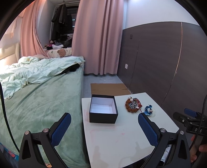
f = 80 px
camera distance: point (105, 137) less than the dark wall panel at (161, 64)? Yes.
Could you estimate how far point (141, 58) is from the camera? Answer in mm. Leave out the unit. 1015
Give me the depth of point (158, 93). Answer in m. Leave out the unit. 0.743
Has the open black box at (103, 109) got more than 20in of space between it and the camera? No.
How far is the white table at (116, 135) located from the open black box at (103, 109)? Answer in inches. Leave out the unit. 5.5
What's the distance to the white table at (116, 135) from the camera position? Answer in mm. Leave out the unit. 251
